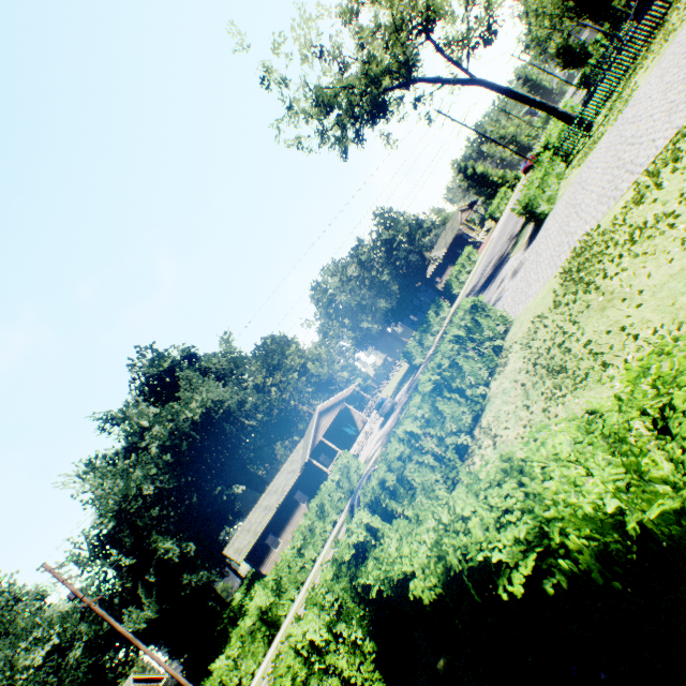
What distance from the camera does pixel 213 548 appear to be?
5006 cm

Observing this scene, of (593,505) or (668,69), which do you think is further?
(668,69)

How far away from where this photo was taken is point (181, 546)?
43125 mm

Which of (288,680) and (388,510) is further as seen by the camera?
(388,510)

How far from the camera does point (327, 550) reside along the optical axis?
20594 mm

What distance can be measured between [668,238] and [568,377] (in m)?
2.91

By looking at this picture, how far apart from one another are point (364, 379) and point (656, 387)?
67.3 m

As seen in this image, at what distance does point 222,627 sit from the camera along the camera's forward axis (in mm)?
42594

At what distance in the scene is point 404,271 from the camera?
4316 centimetres

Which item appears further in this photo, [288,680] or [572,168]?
[572,168]

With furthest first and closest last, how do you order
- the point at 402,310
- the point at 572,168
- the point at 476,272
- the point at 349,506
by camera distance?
1. the point at 402,310
2. the point at 476,272
3. the point at 572,168
4. the point at 349,506

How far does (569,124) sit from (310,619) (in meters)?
29.7

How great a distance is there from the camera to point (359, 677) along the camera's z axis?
6492 mm

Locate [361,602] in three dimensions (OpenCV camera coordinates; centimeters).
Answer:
(40, 554, 732)

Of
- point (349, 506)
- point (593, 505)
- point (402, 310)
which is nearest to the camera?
point (593, 505)

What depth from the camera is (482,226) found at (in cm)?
6362

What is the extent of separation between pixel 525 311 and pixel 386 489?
8073 millimetres

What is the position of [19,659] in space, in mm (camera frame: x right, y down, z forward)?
(-41662, 40833, 44219)

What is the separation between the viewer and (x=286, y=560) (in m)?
21.9

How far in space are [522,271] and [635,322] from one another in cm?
1243

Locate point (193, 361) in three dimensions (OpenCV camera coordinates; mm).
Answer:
(-27450, 3444, 62969)

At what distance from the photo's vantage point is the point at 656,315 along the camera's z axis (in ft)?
17.9

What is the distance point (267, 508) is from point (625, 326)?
38.5m
